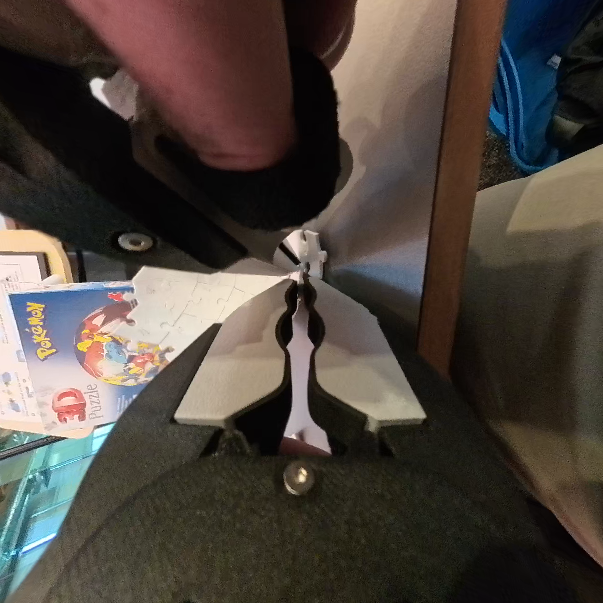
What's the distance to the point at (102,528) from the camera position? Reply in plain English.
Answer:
About 0.043 m.
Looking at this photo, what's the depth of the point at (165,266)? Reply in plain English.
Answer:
That's 0.066 m.
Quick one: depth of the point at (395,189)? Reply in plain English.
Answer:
The point at (395,189) sits about 0.096 m away.
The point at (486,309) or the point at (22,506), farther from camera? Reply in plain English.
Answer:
The point at (22,506), I'd say.
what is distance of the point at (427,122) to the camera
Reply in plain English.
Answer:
It's about 0.084 m away.
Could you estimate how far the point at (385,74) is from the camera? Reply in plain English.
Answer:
0.093 m.
